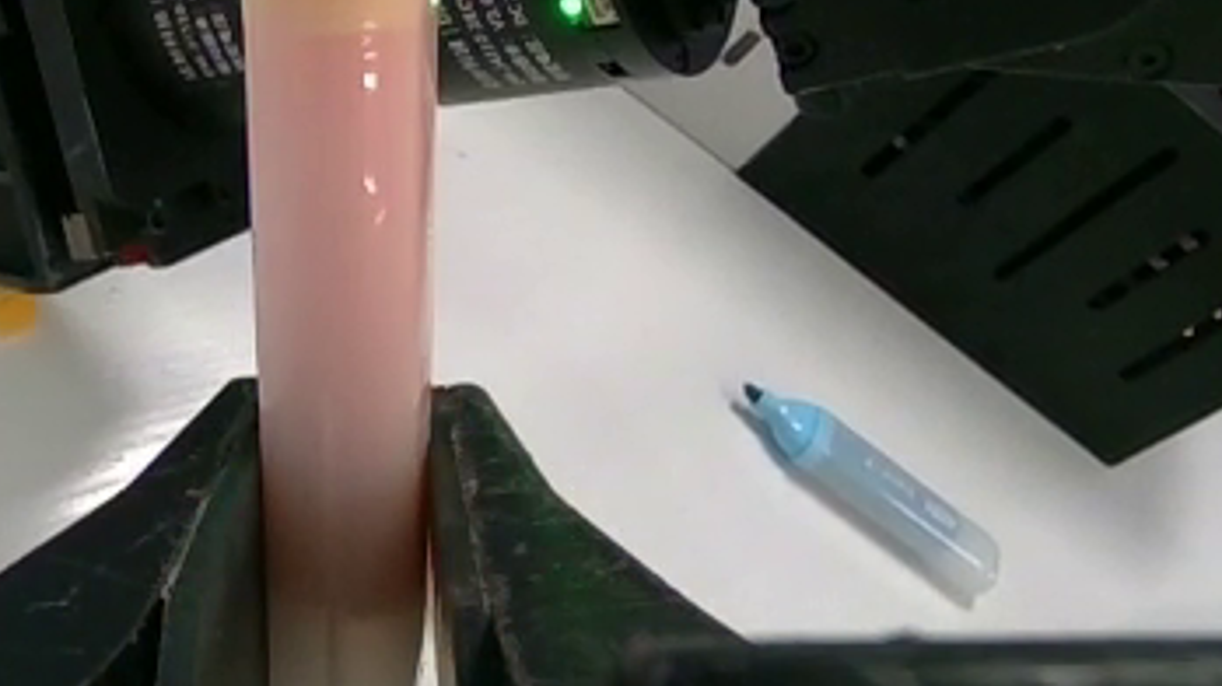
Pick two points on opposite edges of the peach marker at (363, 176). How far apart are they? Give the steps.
Real span ≈ 1.4 cm
Opposite edges: (250, 176), (428, 176)
Span in the image = 428 − 250 = 178 px
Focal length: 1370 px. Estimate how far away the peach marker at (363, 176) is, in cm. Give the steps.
Depth = focal length × real span / span in the image = 1370 × 1.4 / 178 = 10.8 cm
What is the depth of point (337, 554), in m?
0.117
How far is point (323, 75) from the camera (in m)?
0.102
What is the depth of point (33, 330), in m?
0.340
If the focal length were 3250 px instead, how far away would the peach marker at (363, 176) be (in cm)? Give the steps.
Depth = focal length × real span / span in the image = 3250 × 1.4 / 178 = 25.6 cm
